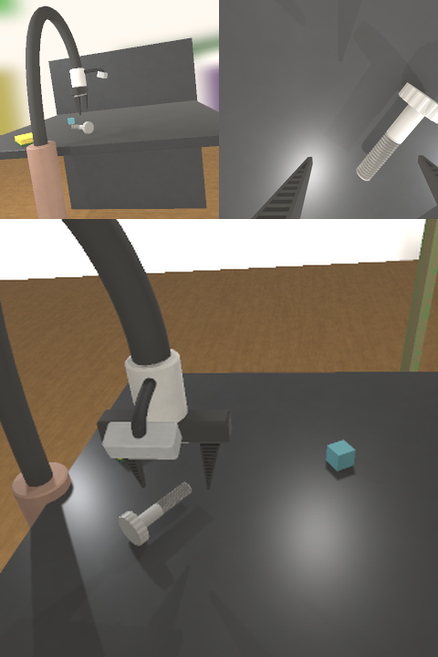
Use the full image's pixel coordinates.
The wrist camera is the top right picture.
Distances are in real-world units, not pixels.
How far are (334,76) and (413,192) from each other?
0.19m

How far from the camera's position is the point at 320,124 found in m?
0.23

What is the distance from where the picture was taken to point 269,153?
0.25 m

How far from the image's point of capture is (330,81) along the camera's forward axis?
214 millimetres

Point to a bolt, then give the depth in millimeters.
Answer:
[401, 128], 191 millimeters

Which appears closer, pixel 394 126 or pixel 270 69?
pixel 394 126

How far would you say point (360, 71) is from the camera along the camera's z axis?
0.679 ft

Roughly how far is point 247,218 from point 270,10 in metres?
0.28

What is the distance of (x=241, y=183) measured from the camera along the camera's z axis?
10.82 inches

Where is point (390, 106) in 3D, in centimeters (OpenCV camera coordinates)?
(7.0, -0.3, 21.7)

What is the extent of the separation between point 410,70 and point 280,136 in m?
0.17

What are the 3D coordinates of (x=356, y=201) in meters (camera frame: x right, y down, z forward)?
(0.039, 0.124, 0.270)

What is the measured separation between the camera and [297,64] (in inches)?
8.30

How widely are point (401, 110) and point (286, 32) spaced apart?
0.481ft

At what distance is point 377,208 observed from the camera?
27.1 cm

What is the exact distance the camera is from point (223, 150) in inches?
10.17
